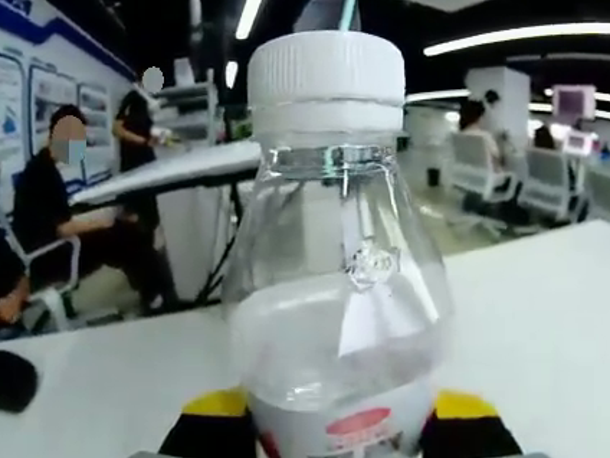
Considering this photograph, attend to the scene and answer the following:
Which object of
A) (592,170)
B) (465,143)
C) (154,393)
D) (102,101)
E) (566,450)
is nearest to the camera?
(566,450)

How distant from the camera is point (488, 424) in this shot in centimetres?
6.4

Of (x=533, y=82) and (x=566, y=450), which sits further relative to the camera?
(x=533, y=82)

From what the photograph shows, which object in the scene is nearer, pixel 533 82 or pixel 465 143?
pixel 465 143

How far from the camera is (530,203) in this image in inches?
79.49

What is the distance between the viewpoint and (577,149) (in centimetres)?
198.1

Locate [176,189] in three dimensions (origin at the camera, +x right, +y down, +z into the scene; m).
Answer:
(-0.114, -0.036, 0.253)

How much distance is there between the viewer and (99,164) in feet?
10.073

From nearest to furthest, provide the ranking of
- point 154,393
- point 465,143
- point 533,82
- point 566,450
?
1. point 566,450
2. point 154,393
3. point 465,143
4. point 533,82

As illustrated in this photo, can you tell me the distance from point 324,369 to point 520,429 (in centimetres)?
16.7

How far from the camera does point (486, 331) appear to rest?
0.726 ft

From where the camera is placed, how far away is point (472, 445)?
57mm

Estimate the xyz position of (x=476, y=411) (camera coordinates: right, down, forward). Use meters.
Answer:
(0.053, 0.057, 0.072)

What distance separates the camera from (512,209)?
2.230m

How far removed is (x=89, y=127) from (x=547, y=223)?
15.695 ft

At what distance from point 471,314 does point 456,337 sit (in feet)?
0.137

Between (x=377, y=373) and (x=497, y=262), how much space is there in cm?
37.0

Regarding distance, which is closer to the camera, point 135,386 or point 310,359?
point 310,359

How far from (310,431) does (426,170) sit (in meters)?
4.652

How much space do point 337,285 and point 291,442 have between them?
0.043 metres

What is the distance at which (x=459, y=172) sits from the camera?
2.216 metres

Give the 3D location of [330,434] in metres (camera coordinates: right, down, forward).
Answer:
(0.005, 0.048, 0.060)

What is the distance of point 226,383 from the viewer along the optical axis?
0.197 m
